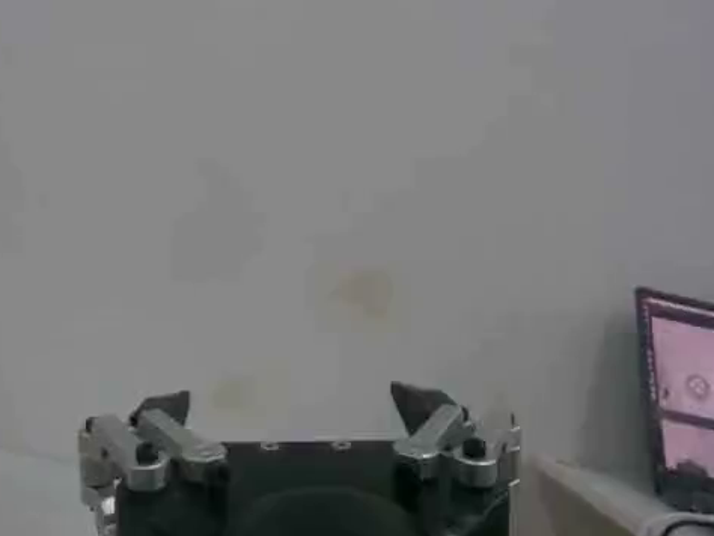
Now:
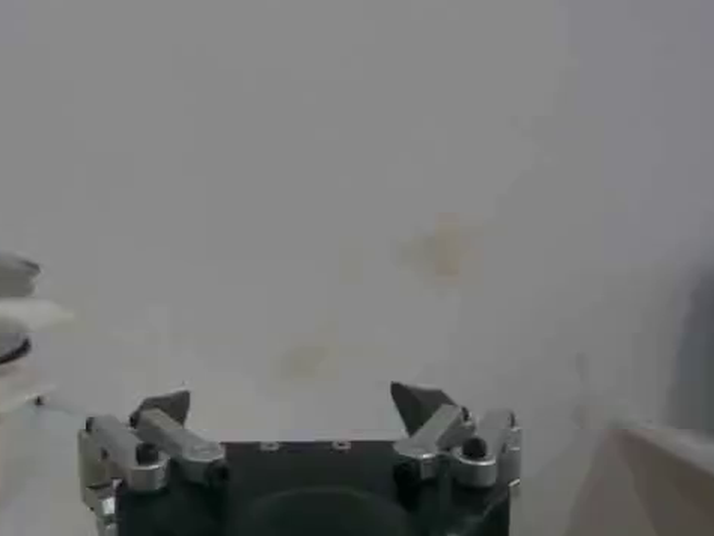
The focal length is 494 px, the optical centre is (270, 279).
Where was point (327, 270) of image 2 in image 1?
[258, 306]
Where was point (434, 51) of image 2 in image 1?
[366, 100]
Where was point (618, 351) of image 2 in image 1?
[532, 392]
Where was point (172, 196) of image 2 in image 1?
[107, 227]
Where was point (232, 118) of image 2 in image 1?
[170, 153]
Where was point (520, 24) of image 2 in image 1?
[446, 80]
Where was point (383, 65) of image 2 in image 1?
[318, 110]
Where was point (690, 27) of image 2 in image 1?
[595, 94]
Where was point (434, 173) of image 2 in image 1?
[364, 216]
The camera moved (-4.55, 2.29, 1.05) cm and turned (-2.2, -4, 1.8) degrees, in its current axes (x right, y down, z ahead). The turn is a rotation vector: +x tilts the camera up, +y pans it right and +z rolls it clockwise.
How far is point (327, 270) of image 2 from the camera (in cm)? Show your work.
Match in image 1: (258, 306)
Lens distortion: small
Without the rotation = (258, 306) rotated by (2.2, 4, -1.8) degrees = (293, 287)
Shift in x = 293 − 327 = -34 px
Pixels from centre = 293 − 270 = 23 px
Depth = (focal length × move right − pixels from centre × move ahead) / shift = (494 × (-4.55) − 23 × 1.05) / (-34) = (-2247.7 − 24.15) / (-34) = -2271.85 / (-34) = 66.8 cm
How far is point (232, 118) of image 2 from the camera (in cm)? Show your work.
Match in image 1: (170, 153)
Lens distortion: small
Without the rotation = (170, 153) rotated by (2.2, 4, -1.8) degrees = (200, 137)
Shift in x = 200 − 232 = -32 px
Pixels from centre = 200 − 270 = -70 px
Depth = (focal length × move right − pixels from centre × move ahead) / shift = (494 × (-4.55) − (-70) × 1.05) / (-32) = (-2247.7 − (-73.5)) / (-32) = -2174.2 / (-32) = 67.9 cm
